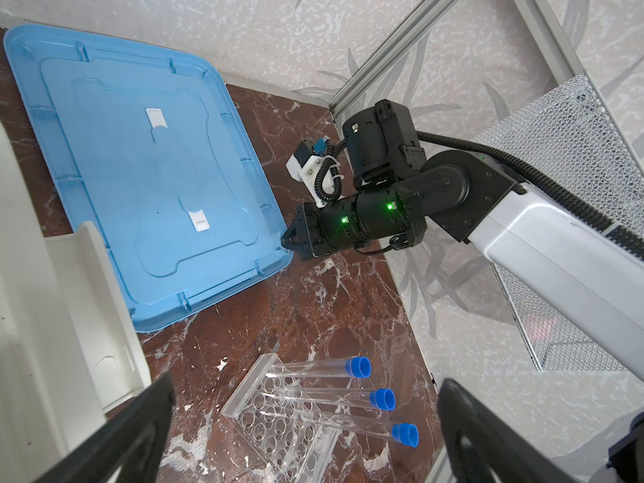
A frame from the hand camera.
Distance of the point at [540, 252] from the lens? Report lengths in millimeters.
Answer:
211 millimeters
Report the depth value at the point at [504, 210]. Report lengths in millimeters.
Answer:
217 millimeters
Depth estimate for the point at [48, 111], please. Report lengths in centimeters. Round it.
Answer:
26 centimeters
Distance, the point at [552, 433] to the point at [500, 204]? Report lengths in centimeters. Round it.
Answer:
55 centimeters
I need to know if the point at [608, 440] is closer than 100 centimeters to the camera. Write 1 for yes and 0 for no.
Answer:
1
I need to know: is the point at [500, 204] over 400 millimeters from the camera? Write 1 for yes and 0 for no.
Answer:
0
